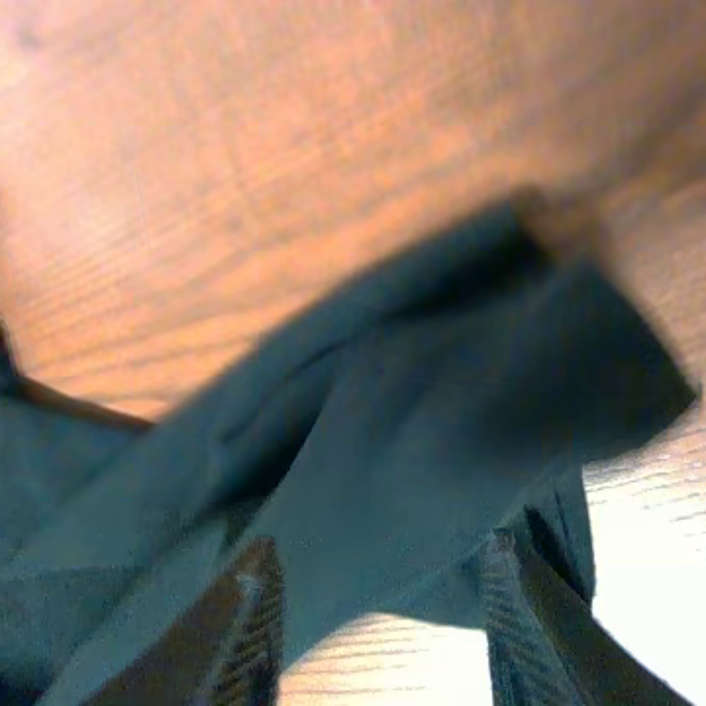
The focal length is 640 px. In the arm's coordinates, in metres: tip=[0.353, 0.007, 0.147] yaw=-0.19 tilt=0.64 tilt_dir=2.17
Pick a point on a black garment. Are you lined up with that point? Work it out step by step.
Black garment: pixel (404, 428)
Where the gripper would land if it went straight down: (570, 456)
Gap right in the image ≈ -0.058 m
Gap up in the image ≈ 0.007 m
Image right, in the arm's axes = (cos(yaw), sin(yaw)) = (cos(-0.19), sin(-0.19)) = (0.982, -0.189)
Image up, in the arm's axes = (-sin(yaw), cos(yaw)) = (0.189, 0.982)
Move = gap right × image right + gap up × image up = -0.058 × (0.982, -0.189) + 0.007 × (0.189, 0.982) = (-0.056, 0.018) m
Goal = tip + move = (0.353, 0.007) + (-0.056, 0.018) = (0.297, 0.025) m
Distance to move = √((-0.056)² + 0.018²) = 0.059 m
Lined up (within 0.02 m)? 0.059 ≥ 0.02, so no
